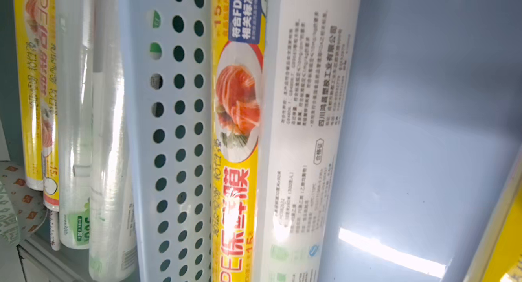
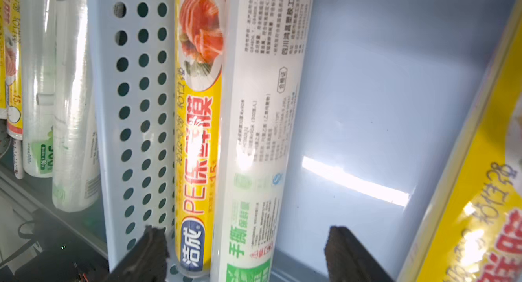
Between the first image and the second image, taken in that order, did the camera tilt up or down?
Down
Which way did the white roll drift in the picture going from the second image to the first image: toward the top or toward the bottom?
Toward the bottom
